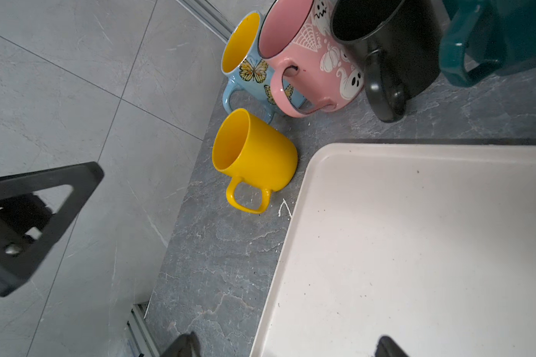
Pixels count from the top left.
Is a finger opening of 0.28 meters wide enough for the yellow mug seen at (253, 154)? (yes/no) -> Yes
To bring the yellow mug seen at (253, 154) to the green mug seen at (518, 13), is the motion to the right or to the left in the image? -> right
To head to the yellow mug seen at (253, 154), should the tray seen at (477, 252) move down or up in the image? -> up
So in this shot, is the blue butterfly mug seen at (245, 68) right or left of the green mug seen at (518, 13)? -> left
